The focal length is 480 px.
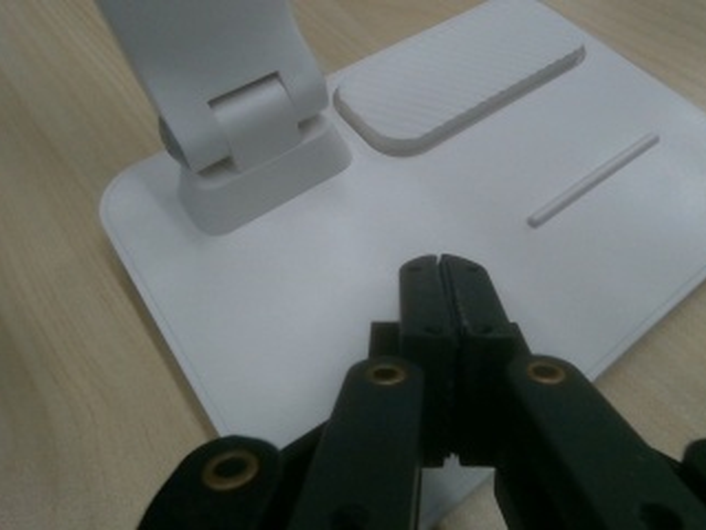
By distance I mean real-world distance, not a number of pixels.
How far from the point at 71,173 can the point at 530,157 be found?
0.154 meters

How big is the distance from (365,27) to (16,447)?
0.193m

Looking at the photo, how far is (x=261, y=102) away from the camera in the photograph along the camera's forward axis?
4.45 inches

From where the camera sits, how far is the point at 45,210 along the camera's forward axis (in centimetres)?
16.6

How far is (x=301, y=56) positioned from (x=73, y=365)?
0.329 ft

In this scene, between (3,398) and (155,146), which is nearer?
(3,398)

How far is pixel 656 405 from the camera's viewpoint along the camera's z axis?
11.4 cm

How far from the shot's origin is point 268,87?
113 millimetres

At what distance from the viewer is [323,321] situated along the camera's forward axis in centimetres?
11.6

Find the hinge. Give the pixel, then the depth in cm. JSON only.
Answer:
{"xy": [248, 122], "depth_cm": 11.3}

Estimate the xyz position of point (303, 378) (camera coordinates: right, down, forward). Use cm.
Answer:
(-1.1, 2.6, 11.0)

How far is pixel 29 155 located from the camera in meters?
0.181

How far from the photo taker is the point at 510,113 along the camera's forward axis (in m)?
0.145

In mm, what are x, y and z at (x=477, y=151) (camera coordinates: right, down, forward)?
(37, -33, 138)

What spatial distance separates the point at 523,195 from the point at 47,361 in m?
0.137

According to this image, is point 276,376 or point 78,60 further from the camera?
point 78,60

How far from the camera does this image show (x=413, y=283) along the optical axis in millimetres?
90
